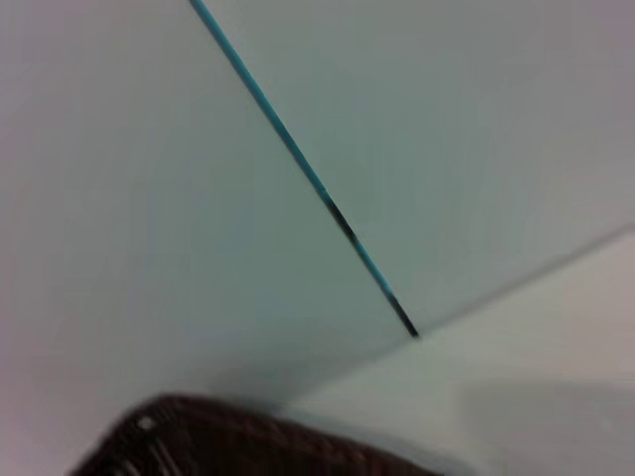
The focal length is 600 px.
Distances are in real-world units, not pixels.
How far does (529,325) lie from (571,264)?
0.168 feet

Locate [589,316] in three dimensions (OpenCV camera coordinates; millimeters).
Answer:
(183, 53, 418)

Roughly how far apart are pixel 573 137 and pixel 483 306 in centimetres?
12.9

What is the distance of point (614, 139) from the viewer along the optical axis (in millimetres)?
388

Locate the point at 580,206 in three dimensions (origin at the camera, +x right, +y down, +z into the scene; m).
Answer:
(0.171, -0.022, 0.404)

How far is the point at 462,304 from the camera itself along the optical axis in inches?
16.87

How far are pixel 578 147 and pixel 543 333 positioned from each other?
5.12 inches

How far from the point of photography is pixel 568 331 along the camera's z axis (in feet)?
1.38

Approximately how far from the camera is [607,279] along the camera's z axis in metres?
0.41

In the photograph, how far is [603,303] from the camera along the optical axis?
416mm

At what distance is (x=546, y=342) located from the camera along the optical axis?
0.42m

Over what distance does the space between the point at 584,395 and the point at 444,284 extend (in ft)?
0.40

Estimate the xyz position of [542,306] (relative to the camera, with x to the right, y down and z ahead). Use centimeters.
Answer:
(15.2, 4.7, 42.2)

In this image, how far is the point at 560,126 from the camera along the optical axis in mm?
390

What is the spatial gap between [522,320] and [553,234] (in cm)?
6.4

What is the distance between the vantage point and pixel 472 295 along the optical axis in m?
0.43

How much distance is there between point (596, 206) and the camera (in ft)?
1.32
